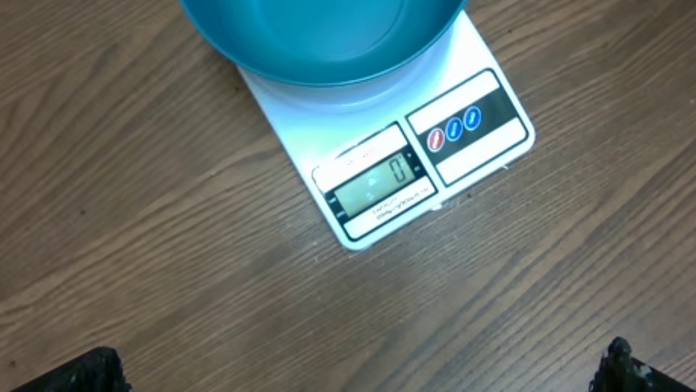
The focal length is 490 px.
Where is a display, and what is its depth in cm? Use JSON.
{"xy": [391, 176], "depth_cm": 33.0}
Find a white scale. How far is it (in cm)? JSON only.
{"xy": [394, 140], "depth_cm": 32.9}
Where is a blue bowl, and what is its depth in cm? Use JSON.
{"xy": [321, 3], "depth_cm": 32.0}
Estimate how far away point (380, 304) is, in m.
0.34
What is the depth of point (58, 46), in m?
0.36
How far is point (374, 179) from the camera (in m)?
0.33
